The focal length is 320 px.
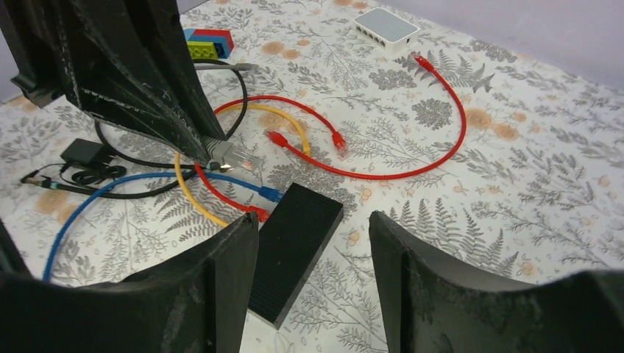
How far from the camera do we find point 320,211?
343 mm

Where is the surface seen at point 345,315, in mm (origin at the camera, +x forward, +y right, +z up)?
(307, 29, -131)

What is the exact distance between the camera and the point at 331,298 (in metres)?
0.32

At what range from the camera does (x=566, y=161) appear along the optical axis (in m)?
0.39

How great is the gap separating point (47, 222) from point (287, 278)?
316mm

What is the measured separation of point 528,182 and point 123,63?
1.383 feet

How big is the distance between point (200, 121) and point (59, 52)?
0.07 metres

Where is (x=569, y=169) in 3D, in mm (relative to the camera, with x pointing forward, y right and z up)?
(387, 313, 13)

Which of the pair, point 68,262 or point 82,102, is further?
point 68,262

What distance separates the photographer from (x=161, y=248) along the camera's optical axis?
1.171ft

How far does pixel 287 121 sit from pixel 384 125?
138 mm

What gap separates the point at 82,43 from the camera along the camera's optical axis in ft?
0.49

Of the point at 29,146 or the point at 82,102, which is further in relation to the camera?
the point at 29,146

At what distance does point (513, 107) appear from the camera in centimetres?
45.1

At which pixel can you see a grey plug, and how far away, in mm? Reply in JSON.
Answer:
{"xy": [232, 157], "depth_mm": 204}

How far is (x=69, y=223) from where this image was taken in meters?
0.37

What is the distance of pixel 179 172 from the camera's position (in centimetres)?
39.8

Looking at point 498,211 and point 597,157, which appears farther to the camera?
point 597,157
